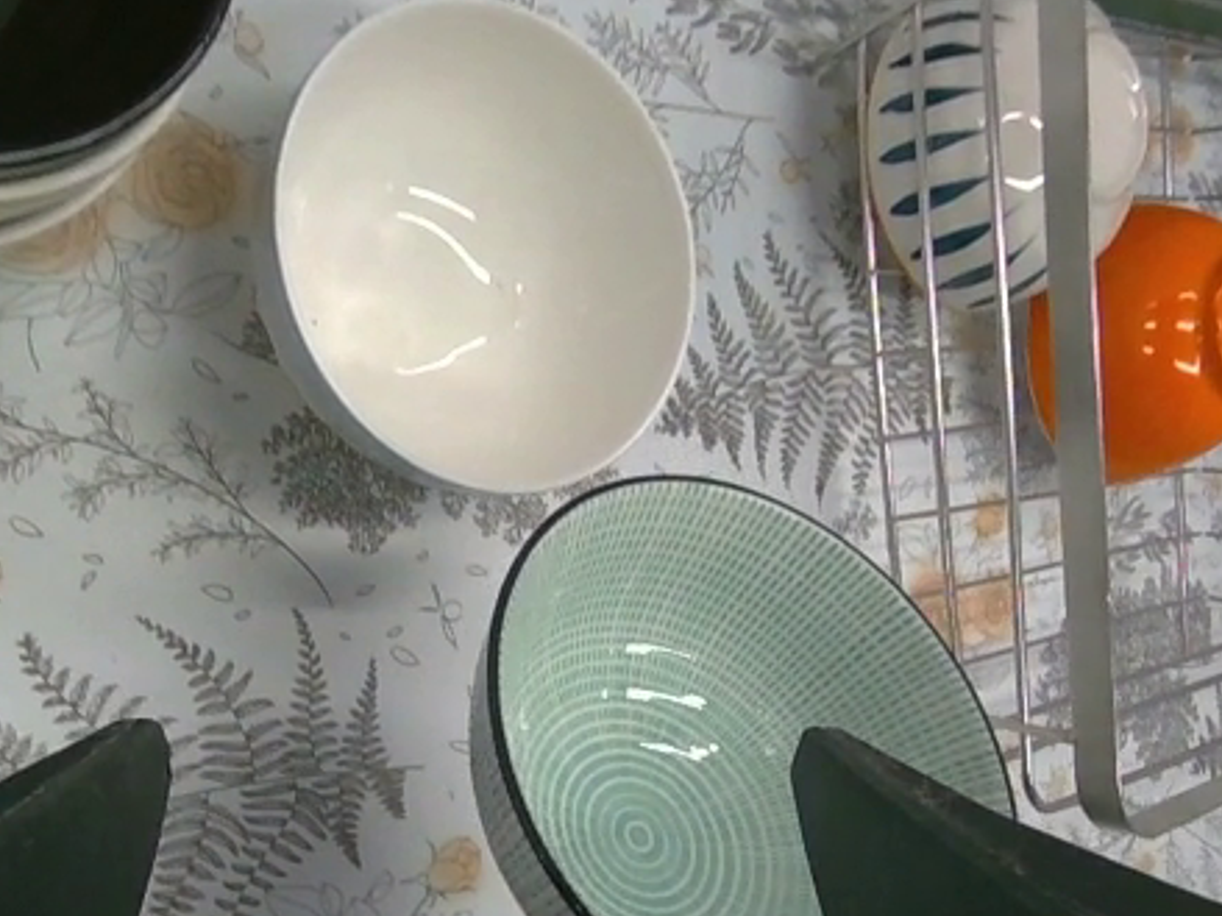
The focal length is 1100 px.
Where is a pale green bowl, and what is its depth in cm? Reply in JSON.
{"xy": [686, 622], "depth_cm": 23.6}
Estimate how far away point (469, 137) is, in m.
0.28
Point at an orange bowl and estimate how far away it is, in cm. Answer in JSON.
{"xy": [1192, 302], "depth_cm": 39.7}
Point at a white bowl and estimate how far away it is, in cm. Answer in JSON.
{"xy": [474, 265], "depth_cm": 30.9}
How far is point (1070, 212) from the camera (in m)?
0.31
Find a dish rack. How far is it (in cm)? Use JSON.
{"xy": [1142, 633], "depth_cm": 53.1}
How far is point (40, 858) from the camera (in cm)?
10.8
